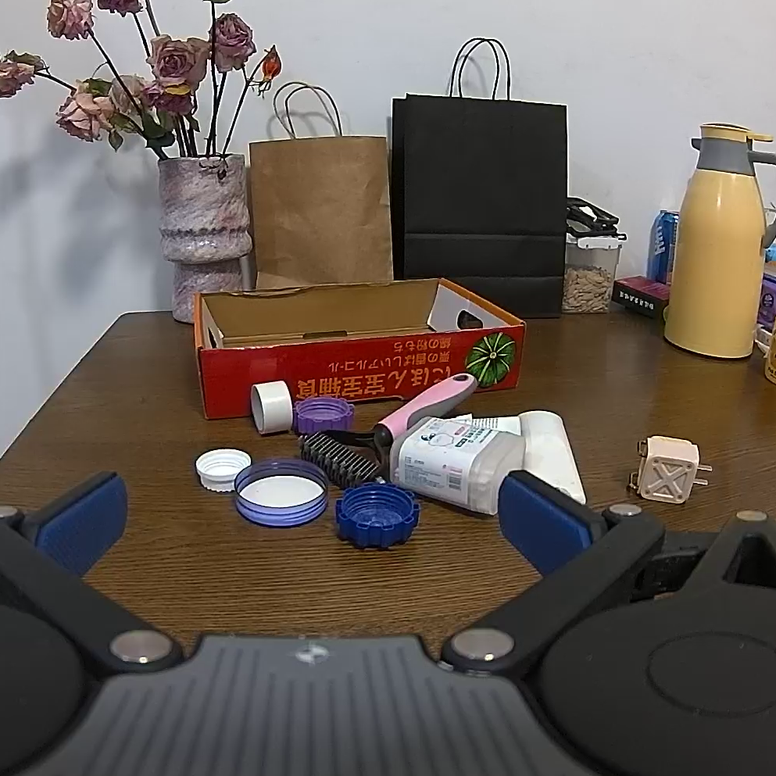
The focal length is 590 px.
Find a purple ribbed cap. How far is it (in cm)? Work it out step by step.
Position in the image: (323, 415)
Edge pixels: (295, 415), (353, 415)
Apparent size = 353 - 295 = 58 px
Real size ≈ 5.0 cm
Depth = focal length · real size / apparent size = 590 · 5.0 / 58 = 50.9 cm
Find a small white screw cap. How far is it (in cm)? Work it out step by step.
Position in the image: (223, 468)
Edge pixels: (195, 471), (243, 471)
Apparent size = 243 - 195 = 48 px
Real size ≈ 3.6 cm
Depth = focal length · real size / apparent size = 590 · 3.6 / 48 = 44.2 cm
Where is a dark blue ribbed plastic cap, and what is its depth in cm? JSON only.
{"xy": [376, 515], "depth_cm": 36.8}
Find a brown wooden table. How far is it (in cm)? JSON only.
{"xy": [473, 593], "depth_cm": 30.8}
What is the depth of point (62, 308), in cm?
93.6
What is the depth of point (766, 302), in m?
0.688
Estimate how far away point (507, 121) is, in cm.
77.2
